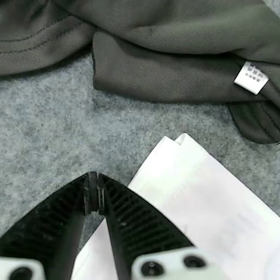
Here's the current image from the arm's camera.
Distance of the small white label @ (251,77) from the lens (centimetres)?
About 14.0 centimeters.
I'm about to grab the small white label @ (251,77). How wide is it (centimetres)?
About 1.4 centimeters.
